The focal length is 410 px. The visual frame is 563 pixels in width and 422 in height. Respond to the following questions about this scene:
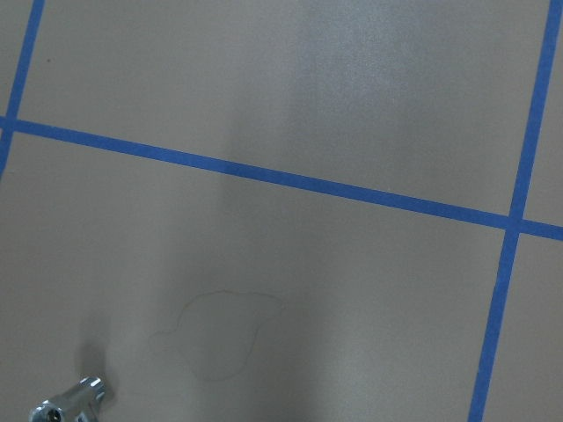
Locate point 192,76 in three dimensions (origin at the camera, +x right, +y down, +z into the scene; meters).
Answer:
(-0.071, -0.105, 0.322)

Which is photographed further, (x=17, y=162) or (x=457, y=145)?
(x=17, y=162)

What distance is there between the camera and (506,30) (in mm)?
305

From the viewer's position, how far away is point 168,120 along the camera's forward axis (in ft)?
1.055

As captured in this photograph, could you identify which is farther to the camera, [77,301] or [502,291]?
[77,301]

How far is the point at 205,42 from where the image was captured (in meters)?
0.322

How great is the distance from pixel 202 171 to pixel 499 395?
278 mm

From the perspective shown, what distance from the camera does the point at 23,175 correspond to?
1.078 feet

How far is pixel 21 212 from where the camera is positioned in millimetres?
328

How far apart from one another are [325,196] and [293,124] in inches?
2.41

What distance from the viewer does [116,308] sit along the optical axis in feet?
1.047

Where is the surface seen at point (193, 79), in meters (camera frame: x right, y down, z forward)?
(-0.070, -0.103, 0.321)

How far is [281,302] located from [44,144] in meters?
0.230

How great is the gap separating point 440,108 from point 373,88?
5.2 centimetres

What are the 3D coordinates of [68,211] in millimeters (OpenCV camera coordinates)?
(-171, 2, 325)

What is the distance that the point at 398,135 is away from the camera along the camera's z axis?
1.012ft

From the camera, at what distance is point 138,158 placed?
1.057 feet

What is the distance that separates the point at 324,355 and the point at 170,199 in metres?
0.169

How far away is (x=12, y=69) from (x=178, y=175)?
0.167 m

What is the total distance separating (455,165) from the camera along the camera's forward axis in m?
0.305
